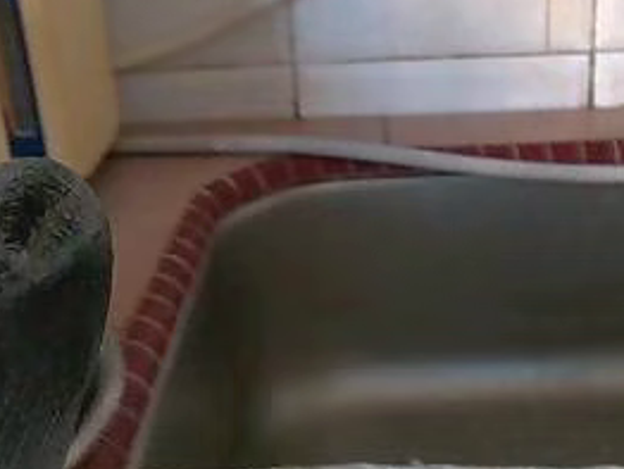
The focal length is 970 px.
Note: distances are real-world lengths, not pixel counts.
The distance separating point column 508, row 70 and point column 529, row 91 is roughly 2.1 centimeters.
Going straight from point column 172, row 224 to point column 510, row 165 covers 19.2 centimeters.
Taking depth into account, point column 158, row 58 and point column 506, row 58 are 22.3 centimeters apart.
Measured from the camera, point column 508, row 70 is 60.9 centimeters away.
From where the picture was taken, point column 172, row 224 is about 48.3 centimeters away.
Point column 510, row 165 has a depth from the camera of 53.6 centimeters.
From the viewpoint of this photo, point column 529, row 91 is 61.4 centimeters away.
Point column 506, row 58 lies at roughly 60.6 centimeters from the camera.
